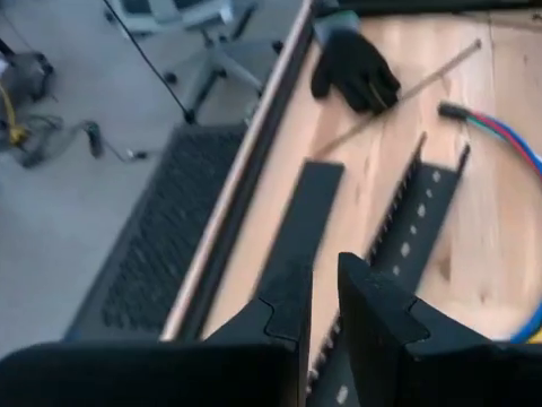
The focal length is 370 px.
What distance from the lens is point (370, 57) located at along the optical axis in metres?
0.525

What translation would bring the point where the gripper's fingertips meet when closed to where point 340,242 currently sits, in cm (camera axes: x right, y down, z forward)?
(5.9, 2.2, 28.8)

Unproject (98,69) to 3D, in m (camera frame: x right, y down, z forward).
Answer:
(-1.212, -0.947, 2.669)

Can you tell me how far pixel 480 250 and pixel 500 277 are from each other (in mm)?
32

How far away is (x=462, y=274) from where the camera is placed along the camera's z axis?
0.342 metres

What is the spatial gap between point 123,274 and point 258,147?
1.572 ft

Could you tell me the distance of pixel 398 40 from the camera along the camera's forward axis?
1.864 ft

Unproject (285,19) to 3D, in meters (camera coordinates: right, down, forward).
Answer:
(0.095, -1.191, 2.373)

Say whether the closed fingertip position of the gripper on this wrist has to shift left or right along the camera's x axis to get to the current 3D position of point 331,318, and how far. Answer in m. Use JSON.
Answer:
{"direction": "right", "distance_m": 0.042}

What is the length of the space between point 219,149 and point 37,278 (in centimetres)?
127.9

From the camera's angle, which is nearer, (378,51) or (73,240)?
(378,51)

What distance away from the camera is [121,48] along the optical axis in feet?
9.047

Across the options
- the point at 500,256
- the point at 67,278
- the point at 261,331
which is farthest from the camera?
the point at 67,278

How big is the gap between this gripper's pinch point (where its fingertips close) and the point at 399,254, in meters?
0.286

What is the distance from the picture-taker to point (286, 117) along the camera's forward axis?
0.532m

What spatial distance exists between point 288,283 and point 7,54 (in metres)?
3.528

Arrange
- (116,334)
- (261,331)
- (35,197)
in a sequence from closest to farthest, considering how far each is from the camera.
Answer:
(261,331) → (116,334) → (35,197)

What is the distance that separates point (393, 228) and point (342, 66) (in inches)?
10.82

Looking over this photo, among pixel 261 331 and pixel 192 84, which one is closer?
pixel 261 331

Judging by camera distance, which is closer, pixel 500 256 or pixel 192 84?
pixel 500 256

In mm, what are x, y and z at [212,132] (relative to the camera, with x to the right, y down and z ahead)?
(-149, -183, 964)

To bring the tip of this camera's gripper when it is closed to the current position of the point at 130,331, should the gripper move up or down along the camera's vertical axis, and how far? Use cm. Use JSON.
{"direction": "down", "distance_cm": 22.6}

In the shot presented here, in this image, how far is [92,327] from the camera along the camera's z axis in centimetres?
74.9

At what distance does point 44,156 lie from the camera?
2221 mm

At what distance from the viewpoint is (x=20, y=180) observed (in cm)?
215.0

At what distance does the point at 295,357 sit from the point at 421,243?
0.353 m

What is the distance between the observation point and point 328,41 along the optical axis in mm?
587
